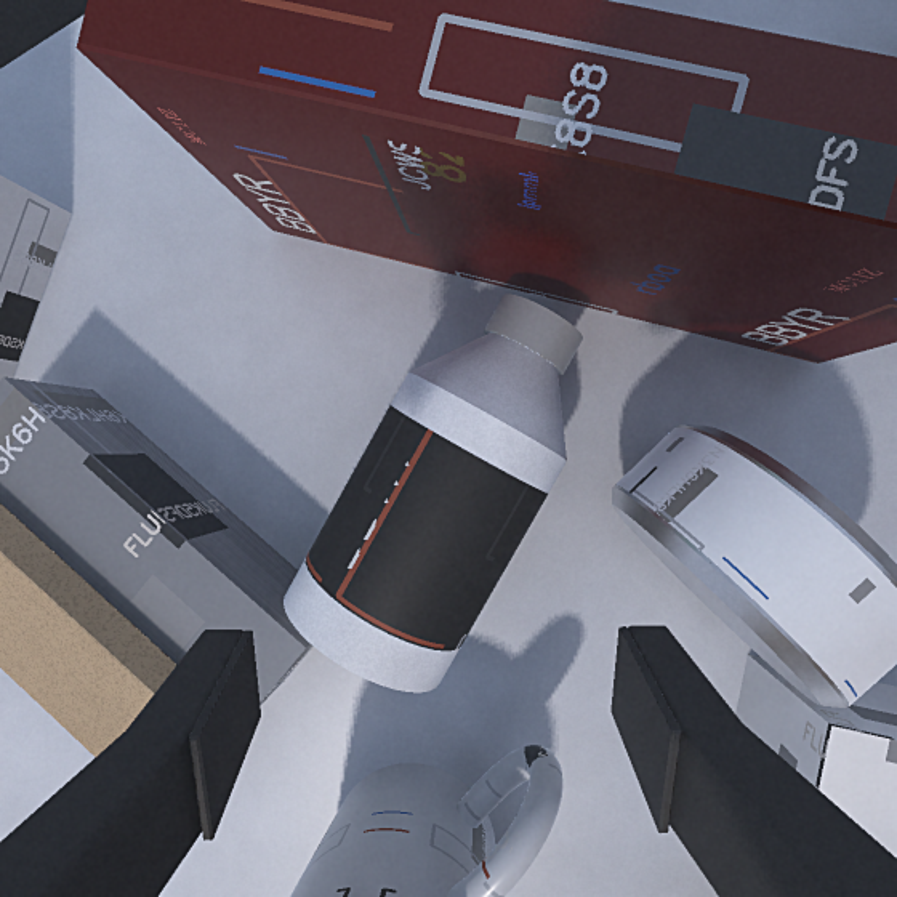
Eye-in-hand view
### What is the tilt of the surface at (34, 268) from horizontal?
90 degrees

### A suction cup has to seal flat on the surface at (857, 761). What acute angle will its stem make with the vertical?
0 degrees

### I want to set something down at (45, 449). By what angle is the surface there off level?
0 degrees

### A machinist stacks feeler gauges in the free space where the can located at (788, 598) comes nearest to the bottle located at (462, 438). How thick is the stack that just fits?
17mm

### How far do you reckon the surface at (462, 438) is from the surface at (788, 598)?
90mm

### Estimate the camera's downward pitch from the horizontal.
85 degrees

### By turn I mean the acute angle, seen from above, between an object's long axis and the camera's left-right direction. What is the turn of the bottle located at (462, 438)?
61 degrees

